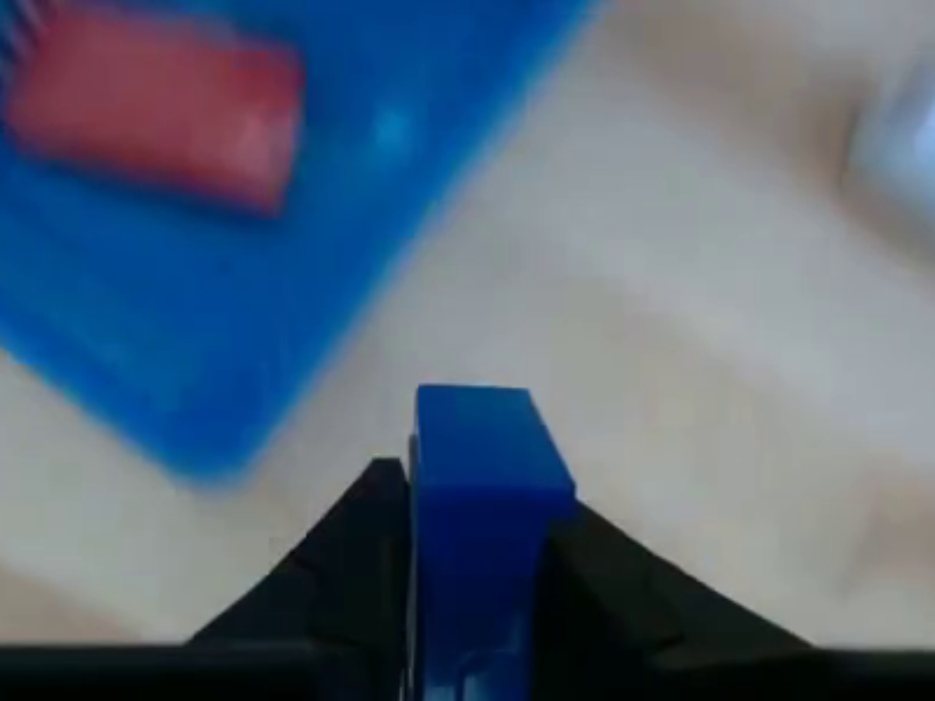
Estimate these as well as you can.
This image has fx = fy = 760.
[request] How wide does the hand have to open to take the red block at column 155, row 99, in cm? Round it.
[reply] 4 centimetres
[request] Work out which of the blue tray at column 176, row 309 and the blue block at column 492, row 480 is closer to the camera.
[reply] the blue block
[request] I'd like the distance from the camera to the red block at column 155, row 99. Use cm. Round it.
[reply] 17 centimetres
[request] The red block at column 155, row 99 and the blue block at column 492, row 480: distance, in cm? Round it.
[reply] 13 centimetres
